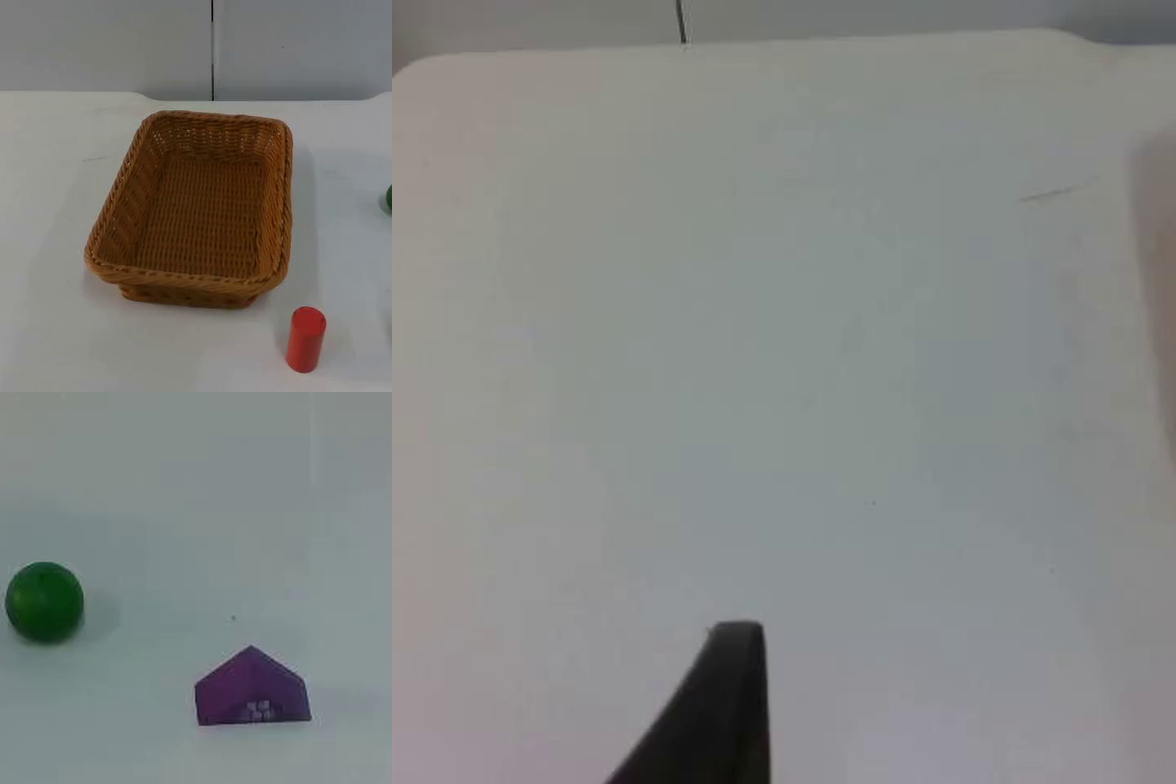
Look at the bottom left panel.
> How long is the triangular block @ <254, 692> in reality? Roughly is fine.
I'd guess 0.06 meters.
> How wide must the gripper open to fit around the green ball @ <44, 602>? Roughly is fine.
roughly 0.04 meters
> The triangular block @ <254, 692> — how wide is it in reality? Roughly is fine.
It's about 0.04 meters across.
